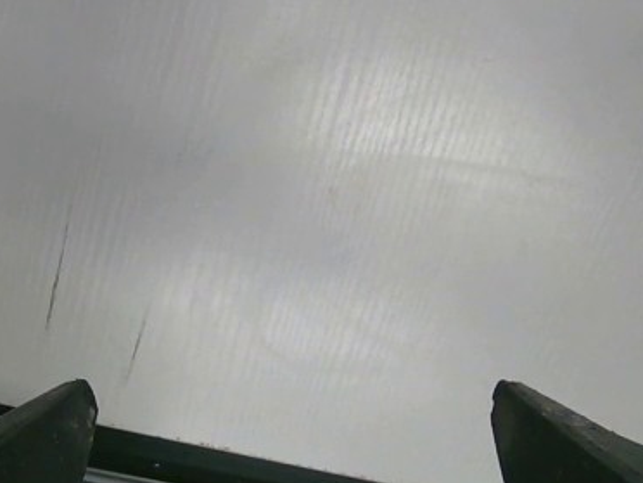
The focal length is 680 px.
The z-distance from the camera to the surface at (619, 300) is 33.4 centimeters.
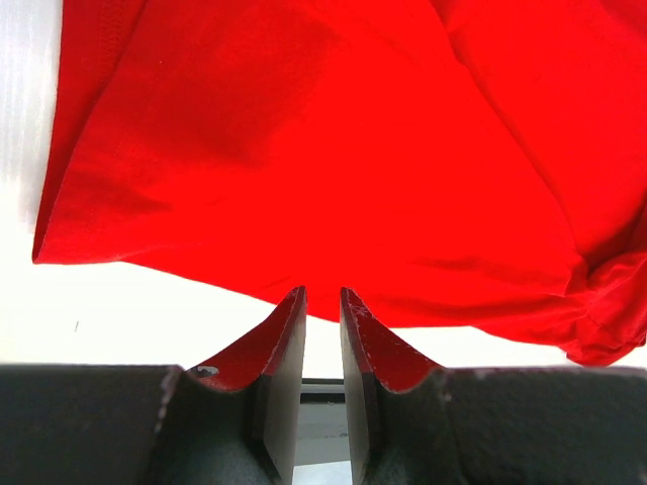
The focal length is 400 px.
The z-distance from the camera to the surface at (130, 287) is 21.8 centimeters.
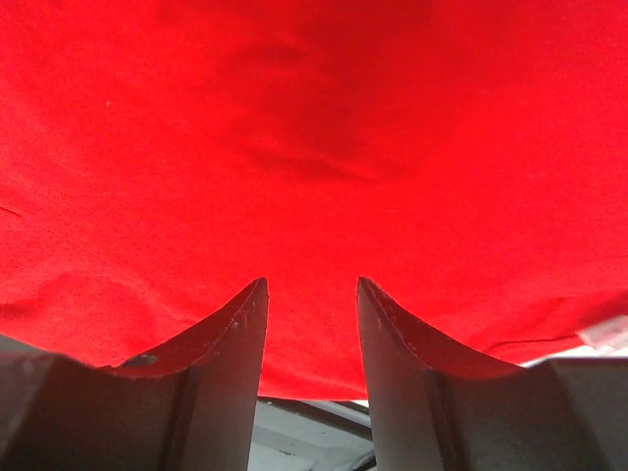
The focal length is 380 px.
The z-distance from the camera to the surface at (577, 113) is 13.6 centimeters.
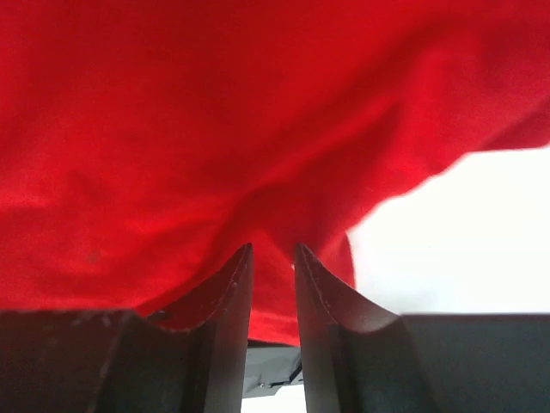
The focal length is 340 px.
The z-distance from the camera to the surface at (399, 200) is 19.2 centimeters.
